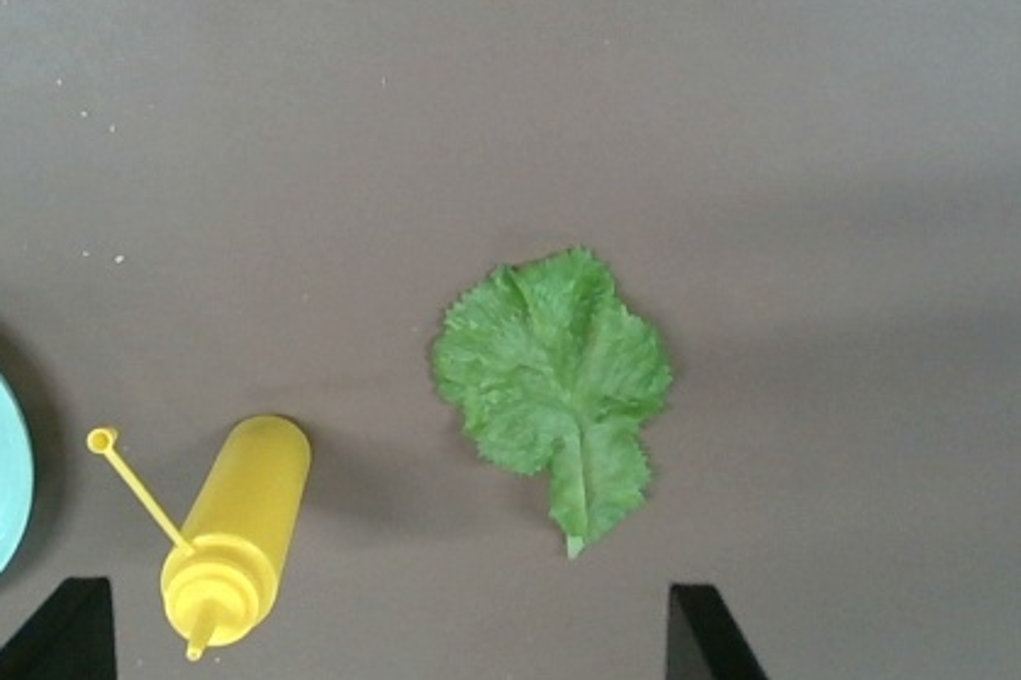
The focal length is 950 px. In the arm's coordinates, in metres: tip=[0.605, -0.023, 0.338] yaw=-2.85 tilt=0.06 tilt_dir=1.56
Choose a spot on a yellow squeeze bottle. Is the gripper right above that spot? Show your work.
Yellow squeeze bottle: at (220, 576)
Where the gripper would land: (446, 261)
Error right in the picture ~ -0.088 m
Error up in the picture ~ -0.099 m
Picture right, in the arm's axes = (cos(yaw), sin(yaw)) = (cos(-2.85), sin(-2.85)) = (-0.958, -0.287)
Picture up, in the arm's axes = (-sin(yaw), cos(yaw)) = (0.287, -0.958)
Move = error right * picture right + error up * picture up = -0.088 * (-0.958, -0.287) + (-0.099) * (0.287, -0.958) = (0.056, 0.120) m
New position = tip + move = (0.605, -0.023) + (0.056, 0.120) = (0.661, 0.097) m
Distance to move = sqrt(0.056**2 + 0.120**2) = 0.132 m
Lined up (within 0.02 m)? 0.132 >= 0.02, so no
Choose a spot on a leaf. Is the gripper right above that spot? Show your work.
Leaf: at (556, 374)
Where the gripper would land: (446, 261)
Error right in the picture ~ 0.057 m
Error up in the picture ~ -0.059 m
Picture right, in the arm's axes = (cos(yaw), sin(yaw)) = (cos(-2.85), sin(-2.85)) = (-0.958, -0.287)
Picture up, in the arm's axes = (-sin(yaw), cos(yaw)) = (0.287, -0.958)
Move = error right * picture right + error up * picture up = 0.057 * (-0.958, -0.287) + (-0.059) * (0.287, -0.958) = (-0.072, 0.040) m
New position = tip + move = (0.605, -0.023) + (-0.072, 0.040) = (0.533, 0.017) m
Distance to move = sqrt((-0.072)**2 + 0.040**2) = 0.082 m
Lined up (within 0.02 m)? 0.082 >= 0.02, so no
